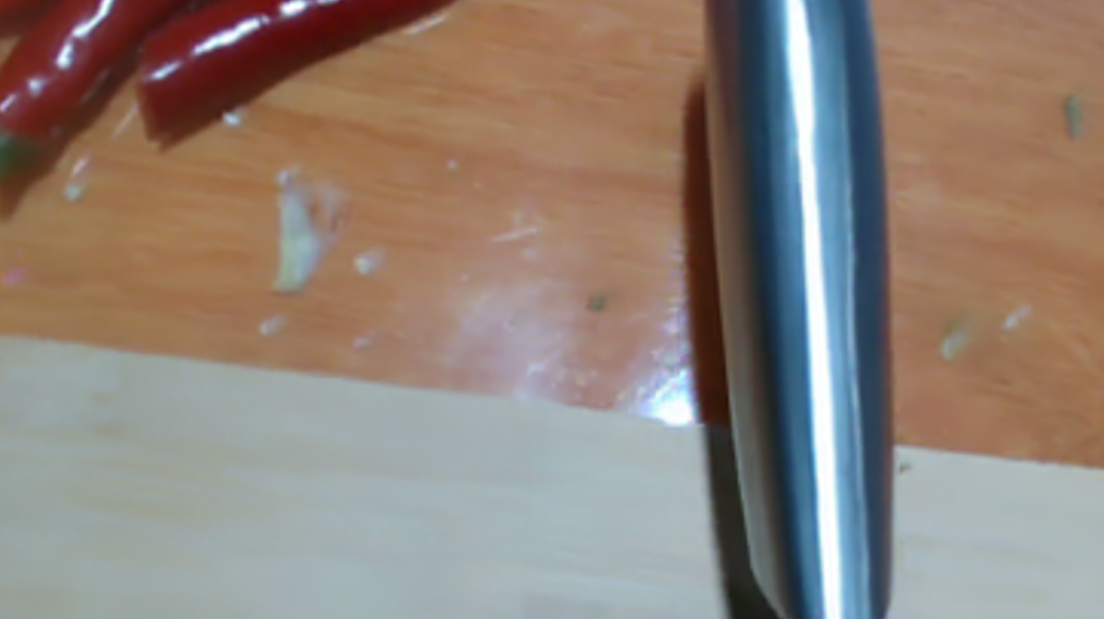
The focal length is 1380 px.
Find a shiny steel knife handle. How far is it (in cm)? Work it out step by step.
Pixel: (791, 50)
Edge pixels: (723, 313), (884, 305)
Apparent span = sqrt((884 - 723)**2 + (313 - 305)**2) = 161 px
Physical span ~ 2.1 cm
Depth = focal length * physical span / apparent span = 1380 * 2.1 / 161 = 18.0 cm
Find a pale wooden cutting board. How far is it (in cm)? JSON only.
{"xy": [324, 593], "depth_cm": 26.0}
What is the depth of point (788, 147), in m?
0.176
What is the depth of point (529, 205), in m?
0.282
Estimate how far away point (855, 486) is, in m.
0.177
